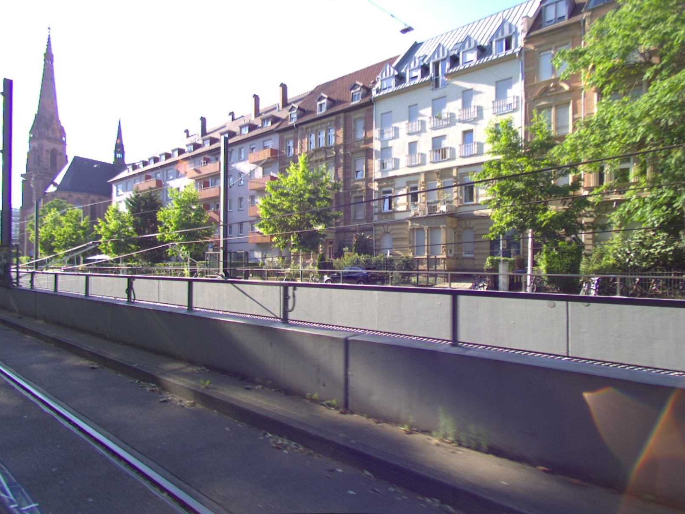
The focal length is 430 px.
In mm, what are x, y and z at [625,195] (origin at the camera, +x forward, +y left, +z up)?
(24945, -16323, 3435)

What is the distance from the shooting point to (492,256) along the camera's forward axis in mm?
24471

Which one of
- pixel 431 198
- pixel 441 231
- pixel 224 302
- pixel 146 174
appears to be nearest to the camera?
pixel 224 302

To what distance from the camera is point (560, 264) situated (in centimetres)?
2168

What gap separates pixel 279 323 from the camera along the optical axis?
16.5 metres

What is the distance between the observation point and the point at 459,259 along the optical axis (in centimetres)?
3174

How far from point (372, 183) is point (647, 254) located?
21.5 meters

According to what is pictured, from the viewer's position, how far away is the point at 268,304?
16.8 m

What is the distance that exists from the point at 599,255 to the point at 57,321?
82.2 ft

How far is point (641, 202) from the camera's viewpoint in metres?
22.4

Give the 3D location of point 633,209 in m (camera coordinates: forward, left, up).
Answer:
(23.08, -15.53, 2.46)

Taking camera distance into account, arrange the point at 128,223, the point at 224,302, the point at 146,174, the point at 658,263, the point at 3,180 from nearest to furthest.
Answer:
the point at 3,180 → the point at 224,302 → the point at 658,263 → the point at 128,223 → the point at 146,174

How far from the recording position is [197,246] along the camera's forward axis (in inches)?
1541

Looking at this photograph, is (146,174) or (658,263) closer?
(658,263)

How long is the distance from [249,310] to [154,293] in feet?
27.7

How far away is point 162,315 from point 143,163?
52.9 metres

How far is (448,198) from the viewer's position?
32.5m

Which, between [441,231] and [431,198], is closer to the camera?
[441,231]

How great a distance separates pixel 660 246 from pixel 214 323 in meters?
20.2

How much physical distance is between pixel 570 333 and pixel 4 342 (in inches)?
460

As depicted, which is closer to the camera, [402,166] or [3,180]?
[3,180]

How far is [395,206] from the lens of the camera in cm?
3540

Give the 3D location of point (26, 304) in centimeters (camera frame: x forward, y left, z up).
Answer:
(1074, 805, -118)
